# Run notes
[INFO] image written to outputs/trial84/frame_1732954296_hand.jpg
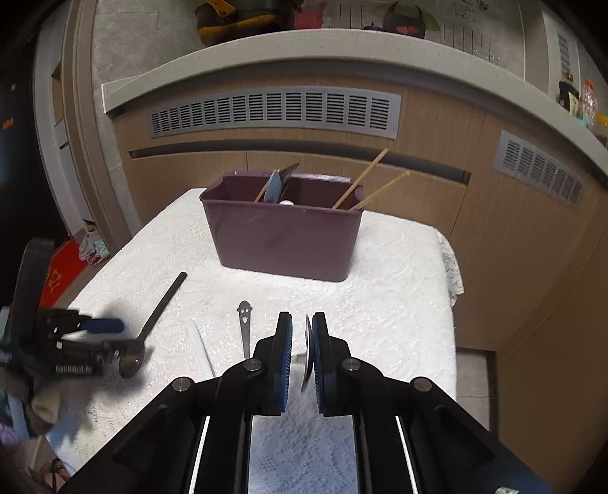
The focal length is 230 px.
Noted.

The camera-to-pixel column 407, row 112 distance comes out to 0.298 metres.
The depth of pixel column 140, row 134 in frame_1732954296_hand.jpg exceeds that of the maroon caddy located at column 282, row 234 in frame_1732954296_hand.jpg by 0.210 metres.
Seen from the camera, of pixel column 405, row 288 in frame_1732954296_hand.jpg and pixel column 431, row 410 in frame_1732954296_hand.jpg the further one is pixel column 405, row 288 in frame_1732954296_hand.jpg.
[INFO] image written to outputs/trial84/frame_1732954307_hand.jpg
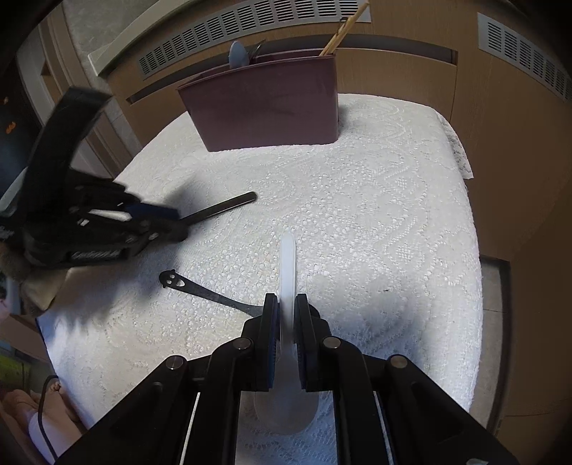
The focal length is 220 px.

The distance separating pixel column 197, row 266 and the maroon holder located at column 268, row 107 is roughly 0.174 metres.
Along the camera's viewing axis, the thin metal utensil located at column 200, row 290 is 0.151 metres out.
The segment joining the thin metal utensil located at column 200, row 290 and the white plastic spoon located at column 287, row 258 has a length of 0.069 metres.
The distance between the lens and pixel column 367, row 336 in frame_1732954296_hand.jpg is 0.233 metres.
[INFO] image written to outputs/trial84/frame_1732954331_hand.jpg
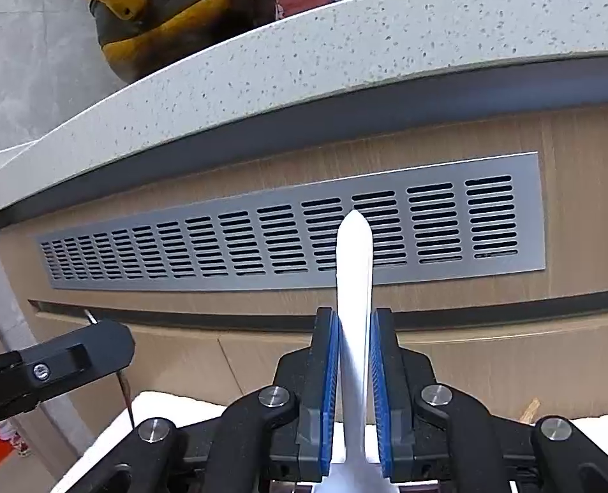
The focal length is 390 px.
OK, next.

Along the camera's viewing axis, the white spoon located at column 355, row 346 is 0.108 metres out.
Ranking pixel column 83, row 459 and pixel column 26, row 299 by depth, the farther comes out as pixel column 26, row 299.
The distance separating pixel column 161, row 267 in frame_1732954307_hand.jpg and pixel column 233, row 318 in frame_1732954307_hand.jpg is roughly 0.088 metres.
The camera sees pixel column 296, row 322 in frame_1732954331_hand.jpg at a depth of 0.334 metres.
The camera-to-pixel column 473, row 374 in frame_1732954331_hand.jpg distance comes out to 0.273 metres.
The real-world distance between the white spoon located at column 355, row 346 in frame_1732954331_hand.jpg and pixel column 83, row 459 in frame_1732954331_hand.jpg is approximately 0.416 metres.
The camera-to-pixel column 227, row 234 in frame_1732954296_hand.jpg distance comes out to 0.272 metres.
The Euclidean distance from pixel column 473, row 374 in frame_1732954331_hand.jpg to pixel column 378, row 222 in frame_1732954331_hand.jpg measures 0.142 metres.
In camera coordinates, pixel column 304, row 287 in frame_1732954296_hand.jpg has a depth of 0.287 metres.
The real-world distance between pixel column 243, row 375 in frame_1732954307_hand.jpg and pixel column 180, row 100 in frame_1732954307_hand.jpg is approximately 0.627 metres.
